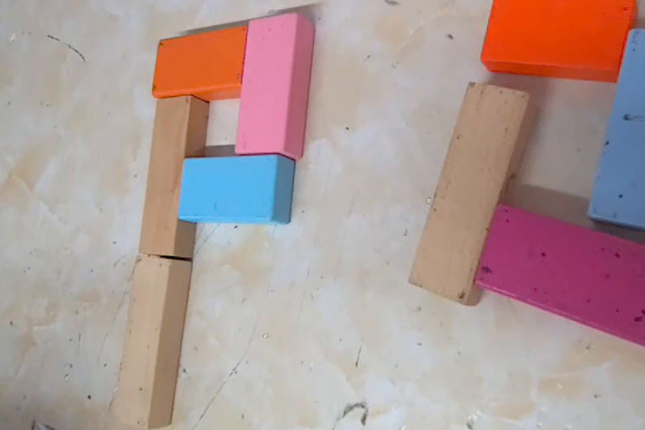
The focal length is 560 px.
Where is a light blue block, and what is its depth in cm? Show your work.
Pixel: (239, 187)
Edges: (236, 155), (236, 222)
Size in the image = 222 - 155 = 67 px
Physical size: about 2.9 cm
Depth = focal length * physical size / size in the image = 560 * 2.9 / 67 = 24.2 cm
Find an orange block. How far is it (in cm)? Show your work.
Pixel: (549, 35)
Edges: (488, 28), (626, 39)
Size in the image = sqrt((626 - 488)^2 + (39 - 28)^2) = 138 px
Physical size: about 4.8 cm
Depth = focal length * physical size / size in the image = 560 * 4.8 / 138 = 19.5 cm
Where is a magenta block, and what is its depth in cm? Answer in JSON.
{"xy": [594, 278], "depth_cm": 18.1}
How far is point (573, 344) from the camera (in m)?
0.20
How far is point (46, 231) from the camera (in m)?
0.34
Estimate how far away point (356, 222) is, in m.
0.24
